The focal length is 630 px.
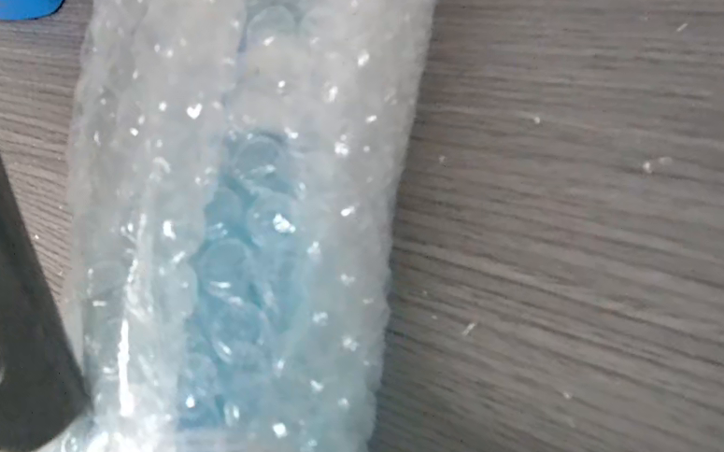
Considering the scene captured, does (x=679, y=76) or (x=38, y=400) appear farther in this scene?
(x=679, y=76)

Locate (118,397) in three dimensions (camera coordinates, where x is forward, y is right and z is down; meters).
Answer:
(0.107, -0.044, 0.029)

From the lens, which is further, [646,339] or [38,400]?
[646,339]

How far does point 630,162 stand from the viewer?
149 mm

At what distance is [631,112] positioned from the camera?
6.03 inches

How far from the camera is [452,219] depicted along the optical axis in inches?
6.09

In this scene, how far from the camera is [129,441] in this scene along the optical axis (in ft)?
0.337

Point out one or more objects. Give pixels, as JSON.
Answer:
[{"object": "bottle", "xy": [237, 264]}]

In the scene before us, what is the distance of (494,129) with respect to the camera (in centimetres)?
16.0

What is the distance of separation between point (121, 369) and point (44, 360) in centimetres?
2.3

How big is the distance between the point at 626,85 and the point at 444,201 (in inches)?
1.62

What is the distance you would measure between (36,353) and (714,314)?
0.118 m

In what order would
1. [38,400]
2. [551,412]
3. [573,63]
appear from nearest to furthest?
[38,400], [551,412], [573,63]

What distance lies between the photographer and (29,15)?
0.255 m

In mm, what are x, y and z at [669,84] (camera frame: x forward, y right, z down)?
(153, 58, -26)

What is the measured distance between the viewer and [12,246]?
7.8 cm

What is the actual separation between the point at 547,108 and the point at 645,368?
55 mm

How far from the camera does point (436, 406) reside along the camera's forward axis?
14.2 cm
